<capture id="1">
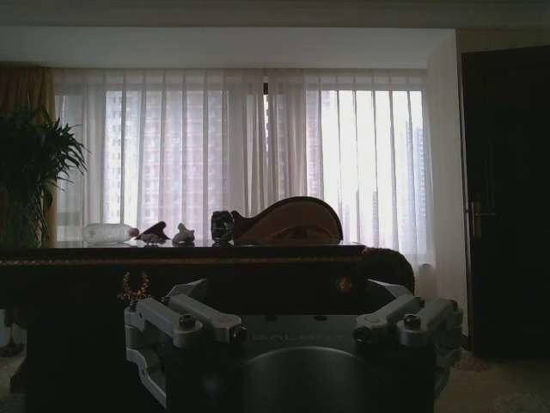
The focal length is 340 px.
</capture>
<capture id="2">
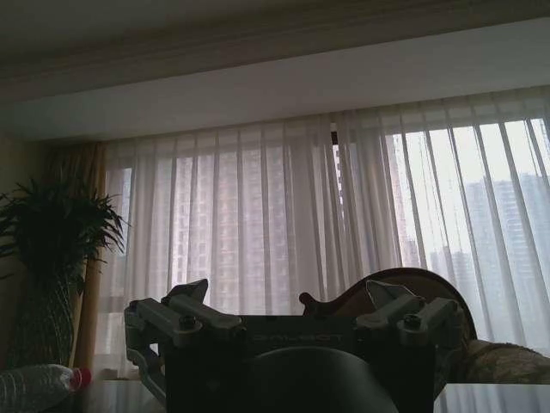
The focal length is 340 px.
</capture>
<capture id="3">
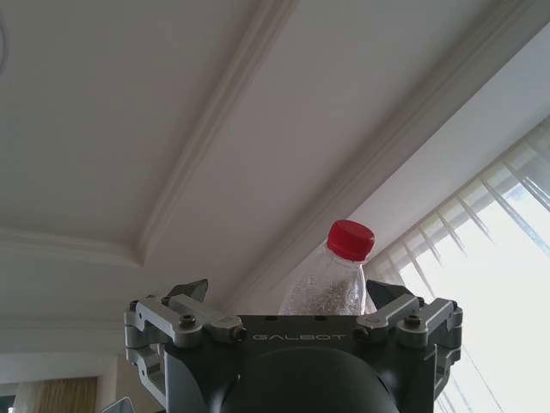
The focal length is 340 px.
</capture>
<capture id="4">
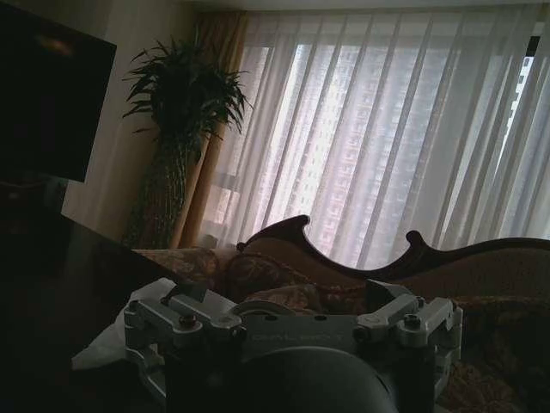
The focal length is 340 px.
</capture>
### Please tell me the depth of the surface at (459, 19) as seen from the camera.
Roughly 2.05 meters.

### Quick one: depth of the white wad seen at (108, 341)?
Roughly 0.27 meters.

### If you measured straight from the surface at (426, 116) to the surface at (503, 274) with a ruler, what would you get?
Roughly 1.16 meters.

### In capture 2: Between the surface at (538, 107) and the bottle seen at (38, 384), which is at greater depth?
The surface at (538, 107).

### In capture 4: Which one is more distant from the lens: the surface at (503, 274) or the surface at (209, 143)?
The surface at (209, 143).

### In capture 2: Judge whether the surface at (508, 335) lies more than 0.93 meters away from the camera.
Yes.

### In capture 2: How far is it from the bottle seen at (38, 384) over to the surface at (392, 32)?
Roughly 2.00 meters.

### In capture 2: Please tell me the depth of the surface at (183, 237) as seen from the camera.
Roughly 2.65 meters.

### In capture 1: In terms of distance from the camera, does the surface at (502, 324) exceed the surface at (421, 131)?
No.

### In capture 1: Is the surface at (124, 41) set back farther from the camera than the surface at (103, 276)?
Yes.

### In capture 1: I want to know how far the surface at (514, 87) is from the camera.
Roughly 2.17 meters.

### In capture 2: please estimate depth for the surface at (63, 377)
Roughly 0.49 meters.

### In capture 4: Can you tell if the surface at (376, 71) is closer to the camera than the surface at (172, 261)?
No.

